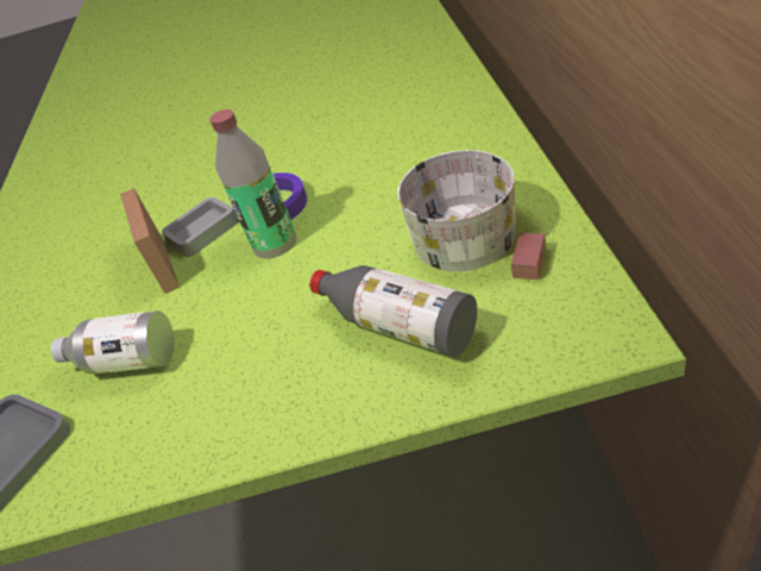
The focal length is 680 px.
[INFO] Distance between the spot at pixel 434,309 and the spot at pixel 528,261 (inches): 5.8
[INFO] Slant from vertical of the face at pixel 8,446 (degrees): 90
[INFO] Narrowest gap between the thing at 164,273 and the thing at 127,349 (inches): 3.2
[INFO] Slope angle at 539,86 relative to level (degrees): 90
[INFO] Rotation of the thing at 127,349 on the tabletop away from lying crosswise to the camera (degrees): 2
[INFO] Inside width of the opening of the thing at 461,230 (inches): 5.3
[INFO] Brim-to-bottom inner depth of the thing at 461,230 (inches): 3.2
